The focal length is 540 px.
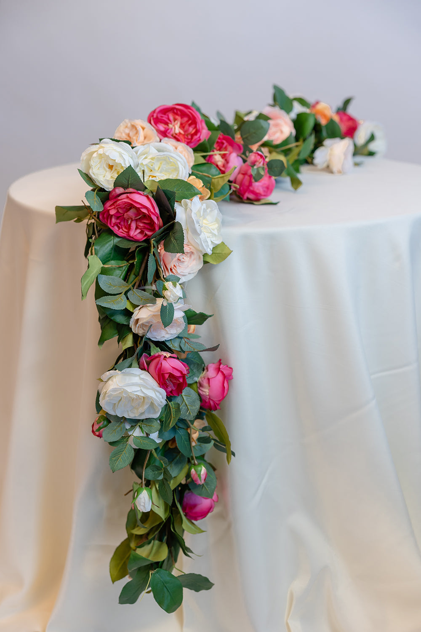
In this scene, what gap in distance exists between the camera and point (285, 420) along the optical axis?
37.7 inches

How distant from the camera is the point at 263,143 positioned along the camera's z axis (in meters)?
1.34

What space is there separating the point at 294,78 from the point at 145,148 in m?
1.84

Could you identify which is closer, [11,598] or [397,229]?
[397,229]

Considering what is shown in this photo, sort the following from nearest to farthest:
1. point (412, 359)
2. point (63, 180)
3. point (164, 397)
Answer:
point (164, 397) < point (412, 359) < point (63, 180)

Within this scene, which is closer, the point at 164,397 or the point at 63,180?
the point at 164,397

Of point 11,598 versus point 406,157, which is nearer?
point 11,598

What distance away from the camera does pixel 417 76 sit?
7.88 ft

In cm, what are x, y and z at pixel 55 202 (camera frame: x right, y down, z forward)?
(-30, -22, 105)

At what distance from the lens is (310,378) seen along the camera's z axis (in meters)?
0.92

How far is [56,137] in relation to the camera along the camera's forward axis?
244cm

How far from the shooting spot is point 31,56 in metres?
2.34

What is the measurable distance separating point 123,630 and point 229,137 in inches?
39.1

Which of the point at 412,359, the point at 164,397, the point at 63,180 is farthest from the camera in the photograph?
the point at 63,180

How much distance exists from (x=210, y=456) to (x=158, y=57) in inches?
76.0

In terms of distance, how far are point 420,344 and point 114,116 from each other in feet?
6.08

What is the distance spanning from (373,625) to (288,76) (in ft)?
7.09

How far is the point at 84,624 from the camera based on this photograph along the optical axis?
3.45ft

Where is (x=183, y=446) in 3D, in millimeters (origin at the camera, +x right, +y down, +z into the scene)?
(-44, 213, 881)

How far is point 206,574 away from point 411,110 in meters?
2.21

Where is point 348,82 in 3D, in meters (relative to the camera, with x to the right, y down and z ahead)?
(0.62, -1.04, 2.41)

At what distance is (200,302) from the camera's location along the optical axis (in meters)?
0.89

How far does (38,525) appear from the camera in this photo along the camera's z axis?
1091mm
